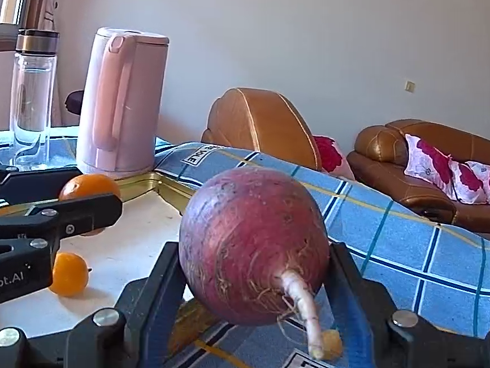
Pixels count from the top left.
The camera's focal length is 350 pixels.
The breadth of the round purple-red radish is about 44 millimeters.
From the lens, the pink kettle is about 459 millimeters away.
